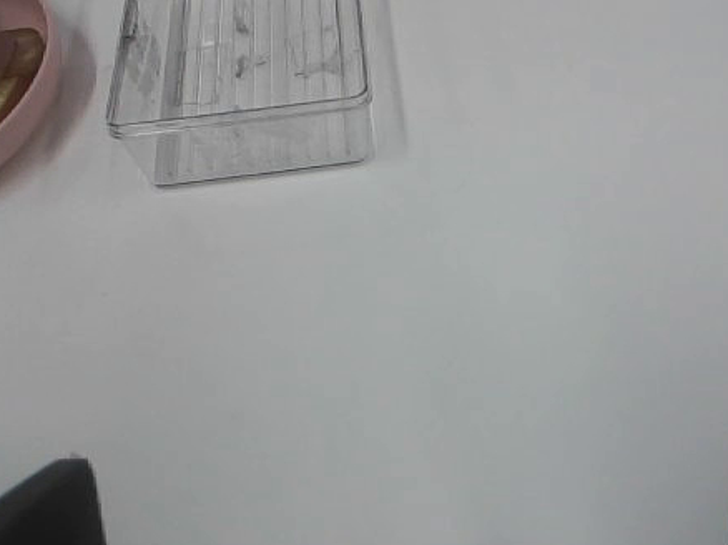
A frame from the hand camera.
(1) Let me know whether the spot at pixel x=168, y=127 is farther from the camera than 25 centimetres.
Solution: Yes.
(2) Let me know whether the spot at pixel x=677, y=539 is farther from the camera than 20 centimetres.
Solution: Yes.
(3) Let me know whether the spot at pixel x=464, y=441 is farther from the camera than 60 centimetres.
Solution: No.
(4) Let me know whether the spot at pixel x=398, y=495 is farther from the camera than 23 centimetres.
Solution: Yes.
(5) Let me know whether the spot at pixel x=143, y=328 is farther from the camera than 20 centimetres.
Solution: Yes.
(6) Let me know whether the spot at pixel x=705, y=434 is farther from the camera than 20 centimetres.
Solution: Yes.
